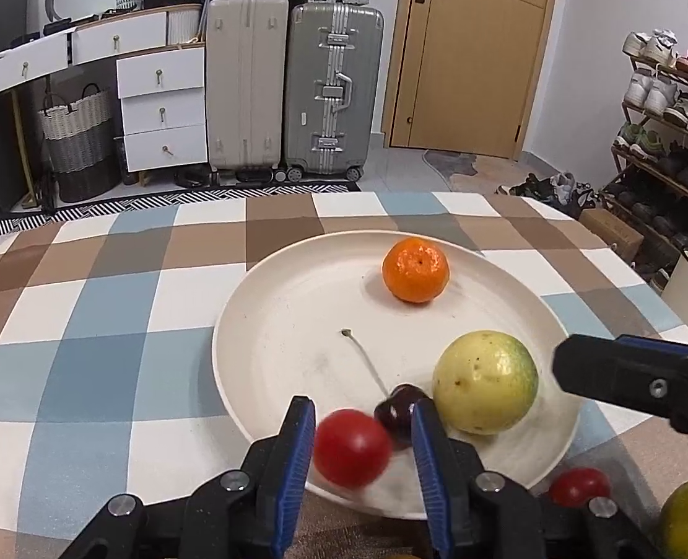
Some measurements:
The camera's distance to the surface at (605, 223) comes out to 1.292 m.
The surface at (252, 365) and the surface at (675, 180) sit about 1.735 m from each other.
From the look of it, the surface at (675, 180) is 1.093 m from the camera.
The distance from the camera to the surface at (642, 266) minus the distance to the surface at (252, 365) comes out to 1.085 m.
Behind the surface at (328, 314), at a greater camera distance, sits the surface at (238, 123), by 1.223 m.
